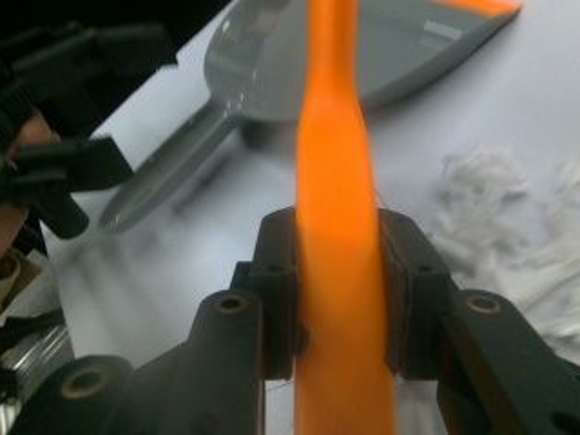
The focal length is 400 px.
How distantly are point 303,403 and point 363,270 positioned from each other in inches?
1.17

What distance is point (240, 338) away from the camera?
61mm

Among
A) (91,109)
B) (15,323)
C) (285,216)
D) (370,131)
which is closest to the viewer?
(285,216)

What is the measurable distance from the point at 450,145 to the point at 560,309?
0.090 m

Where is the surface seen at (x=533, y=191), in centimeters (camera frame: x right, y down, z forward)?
(10.6, -1.1, 16.7)

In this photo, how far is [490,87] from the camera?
20.0 cm

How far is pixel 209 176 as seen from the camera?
268 millimetres

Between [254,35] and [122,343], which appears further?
[254,35]

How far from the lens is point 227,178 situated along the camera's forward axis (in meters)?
0.259

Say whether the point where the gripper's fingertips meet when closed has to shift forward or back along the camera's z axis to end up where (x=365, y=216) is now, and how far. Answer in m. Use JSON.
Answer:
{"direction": "back", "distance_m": 0.021}

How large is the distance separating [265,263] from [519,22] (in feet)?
0.712

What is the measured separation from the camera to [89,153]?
0.151m

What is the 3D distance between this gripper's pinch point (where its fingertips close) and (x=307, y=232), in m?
0.023

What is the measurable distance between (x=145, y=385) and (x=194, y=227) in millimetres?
197

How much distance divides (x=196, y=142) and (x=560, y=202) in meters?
0.187

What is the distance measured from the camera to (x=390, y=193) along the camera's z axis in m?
0.200

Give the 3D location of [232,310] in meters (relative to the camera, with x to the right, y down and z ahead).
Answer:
(-0.010, 0.016, 0.068)

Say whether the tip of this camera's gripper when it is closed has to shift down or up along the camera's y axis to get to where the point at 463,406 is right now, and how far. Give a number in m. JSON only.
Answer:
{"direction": "down", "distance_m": 0.025}

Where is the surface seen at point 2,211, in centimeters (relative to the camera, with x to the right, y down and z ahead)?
(-17.4, -0.4, 24.2)

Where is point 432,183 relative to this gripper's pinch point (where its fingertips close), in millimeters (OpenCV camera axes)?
(58, -23, 79)

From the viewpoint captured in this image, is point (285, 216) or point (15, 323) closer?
point (285, 216)

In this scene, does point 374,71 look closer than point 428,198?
No

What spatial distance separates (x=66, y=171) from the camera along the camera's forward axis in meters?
0.157

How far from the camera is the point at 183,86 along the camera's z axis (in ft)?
1.106

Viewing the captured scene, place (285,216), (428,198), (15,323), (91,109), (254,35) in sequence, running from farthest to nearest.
(15,323), (254,35), (91,109), (428,198), (285,216)

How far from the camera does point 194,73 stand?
33.9 cm

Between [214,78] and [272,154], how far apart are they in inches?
2.47
